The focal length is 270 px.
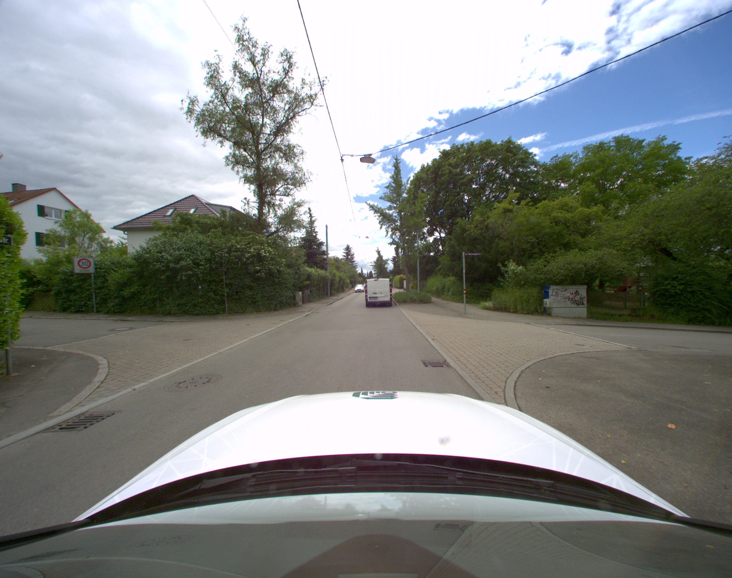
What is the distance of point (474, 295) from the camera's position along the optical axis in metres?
20.3

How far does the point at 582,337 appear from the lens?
9002 millimetres

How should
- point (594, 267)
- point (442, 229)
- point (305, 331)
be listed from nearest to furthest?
point (305, 331)
point (594, 267)
point (442, 229)

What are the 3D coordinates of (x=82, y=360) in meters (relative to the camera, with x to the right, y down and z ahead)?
(-6.53, 1.63, 6.18)

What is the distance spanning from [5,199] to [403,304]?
1692cm

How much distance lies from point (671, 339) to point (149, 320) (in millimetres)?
20895

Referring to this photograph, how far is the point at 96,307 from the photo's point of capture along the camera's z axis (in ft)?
49.4

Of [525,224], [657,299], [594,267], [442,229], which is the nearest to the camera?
[594,267]

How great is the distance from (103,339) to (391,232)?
63.0ft

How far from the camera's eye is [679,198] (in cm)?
1381

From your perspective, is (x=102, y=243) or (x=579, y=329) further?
(x=102, y=243)

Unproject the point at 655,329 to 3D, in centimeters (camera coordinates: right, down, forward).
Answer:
(1258, 183, 1211)

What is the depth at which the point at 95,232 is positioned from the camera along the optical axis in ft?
79.2

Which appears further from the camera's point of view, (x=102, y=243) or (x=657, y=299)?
(x=102, y=243)

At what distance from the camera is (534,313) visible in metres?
14.5

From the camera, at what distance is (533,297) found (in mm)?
14642

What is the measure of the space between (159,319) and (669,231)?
2556cm

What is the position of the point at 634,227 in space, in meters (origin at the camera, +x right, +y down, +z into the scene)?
(15.68, -3.54, 16.30)

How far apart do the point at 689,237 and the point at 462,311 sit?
1104cm

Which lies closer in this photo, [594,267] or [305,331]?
[305,331]

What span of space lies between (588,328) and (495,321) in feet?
11.5

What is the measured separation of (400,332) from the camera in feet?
29.4

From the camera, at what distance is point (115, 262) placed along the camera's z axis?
15.0m
